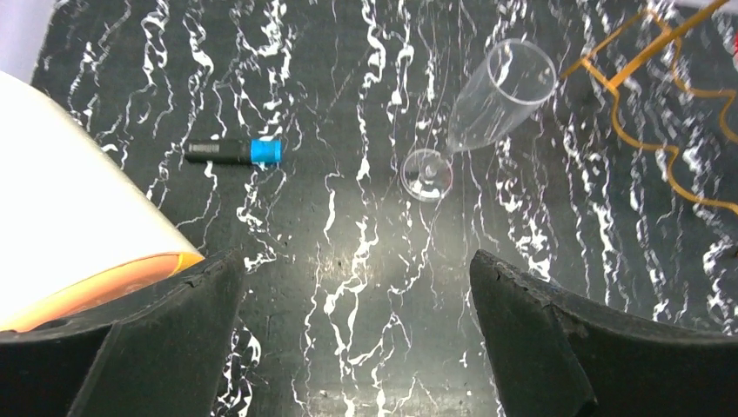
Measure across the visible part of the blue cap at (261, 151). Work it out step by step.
Real size ≈ 3.3 cm
Edge pixels: (251, 151), (280, 151)
Size in pixels = 280 − 251 = 29 px
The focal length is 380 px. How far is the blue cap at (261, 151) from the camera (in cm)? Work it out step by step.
Distance from the camera = focal length × real size ÷ size in pixels = 380 × 3.3 ÷ 29 = 43.2 cm
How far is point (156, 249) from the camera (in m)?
0.214
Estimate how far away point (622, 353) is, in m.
0.063
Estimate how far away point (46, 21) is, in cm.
44.1
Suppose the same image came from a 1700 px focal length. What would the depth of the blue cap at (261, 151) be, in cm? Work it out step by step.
Distance from the camera = focal length × real size ÷ size in pixels = 1700 × 3.3 ÷ 29 = 193.4 cm
